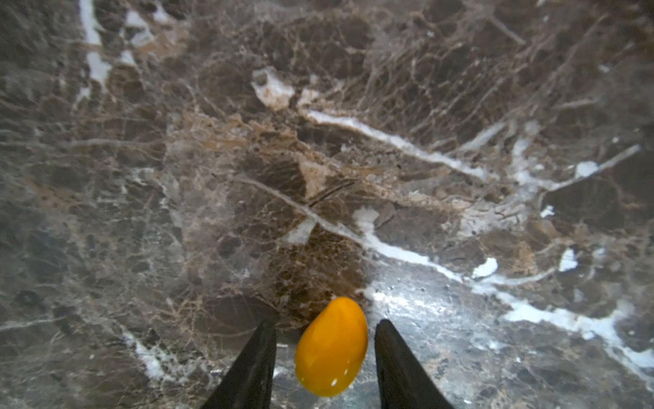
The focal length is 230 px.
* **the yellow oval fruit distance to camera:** 0.09 metres
